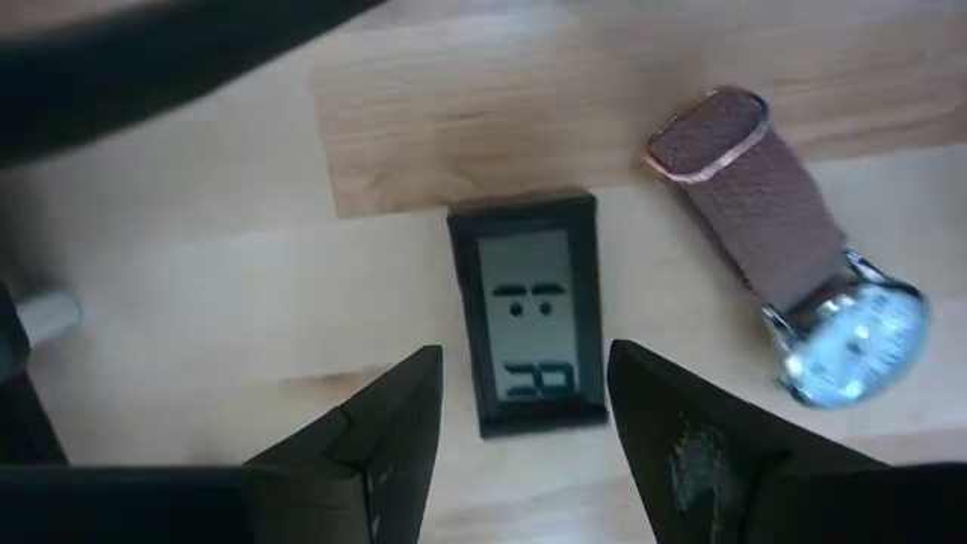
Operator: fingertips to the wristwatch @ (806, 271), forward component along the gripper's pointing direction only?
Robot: Around 1.4 cm forward.
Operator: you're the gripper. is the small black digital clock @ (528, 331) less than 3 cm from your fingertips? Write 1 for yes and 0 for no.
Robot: 1
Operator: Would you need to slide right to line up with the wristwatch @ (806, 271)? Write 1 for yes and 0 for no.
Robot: 1
